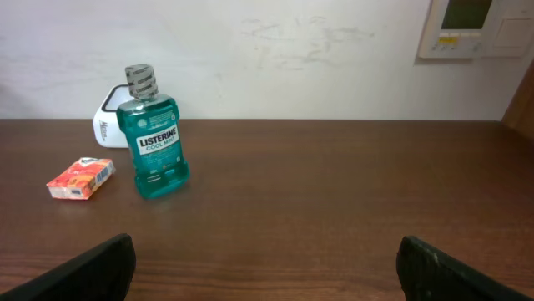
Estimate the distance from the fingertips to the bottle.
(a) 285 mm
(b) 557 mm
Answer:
a
